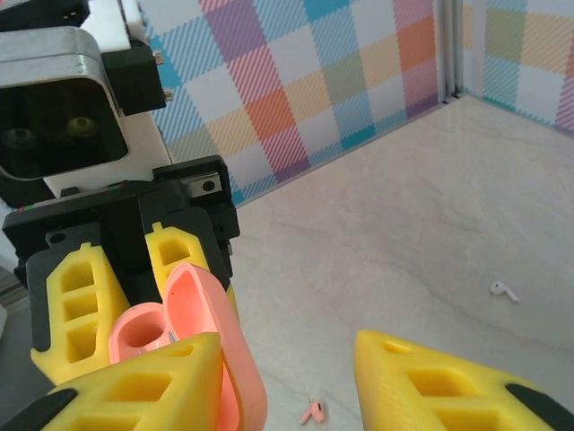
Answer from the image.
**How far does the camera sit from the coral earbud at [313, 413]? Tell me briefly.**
Somewhere near 39.7 centimetres.

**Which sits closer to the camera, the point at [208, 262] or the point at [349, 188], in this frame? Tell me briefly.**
The point at [208, 262], it seems.

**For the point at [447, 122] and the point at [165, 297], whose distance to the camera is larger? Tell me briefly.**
It's the point at [447, 122].

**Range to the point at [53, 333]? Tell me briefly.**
Roughly 11.4 centimetres from the viewpoint.

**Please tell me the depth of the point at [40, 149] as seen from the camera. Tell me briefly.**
Around 11.5 centimetres.

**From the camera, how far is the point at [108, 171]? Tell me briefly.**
Somewhere near 15.4 centimetres.

